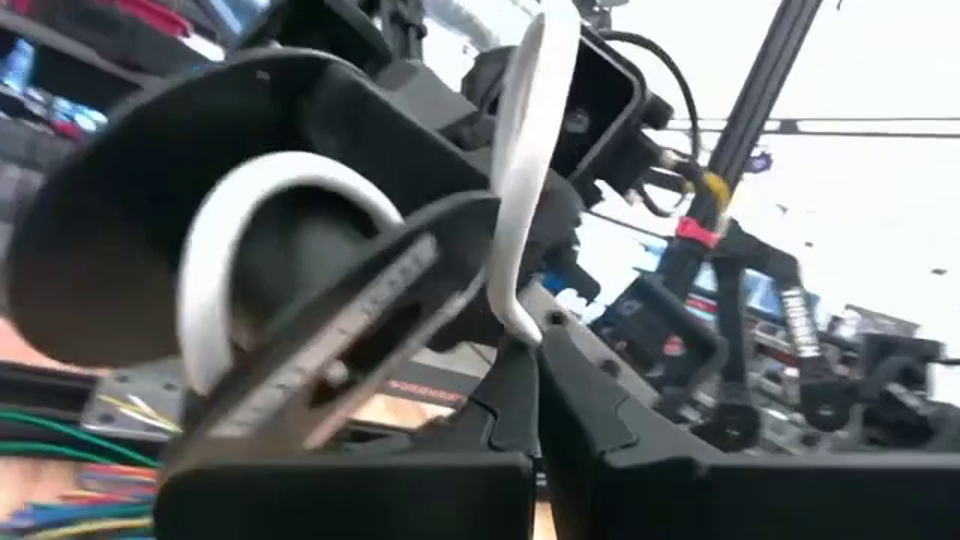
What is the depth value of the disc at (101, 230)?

7.1 cm.

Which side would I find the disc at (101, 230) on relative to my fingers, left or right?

Left.

